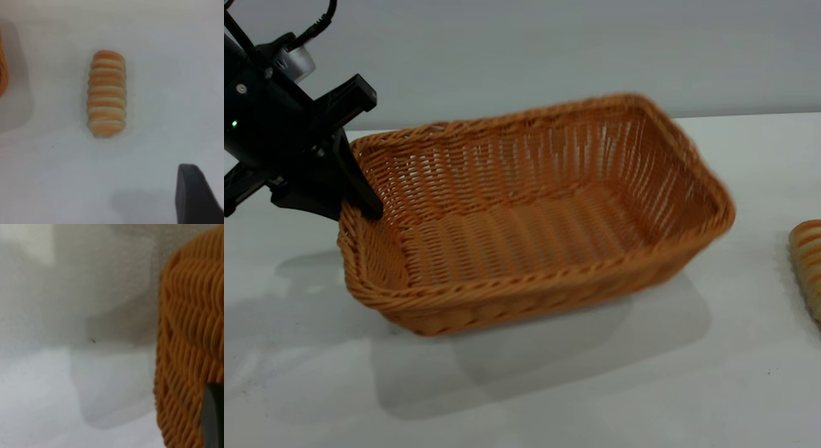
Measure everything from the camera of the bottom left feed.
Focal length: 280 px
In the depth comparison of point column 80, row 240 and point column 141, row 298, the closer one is point column 80, row 240.
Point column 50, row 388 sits twenty-three centimetres from the camera.
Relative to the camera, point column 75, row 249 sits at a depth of twenty centimetres.
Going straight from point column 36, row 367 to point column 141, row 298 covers ten centimetres.
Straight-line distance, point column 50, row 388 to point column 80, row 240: eleven centimetres.
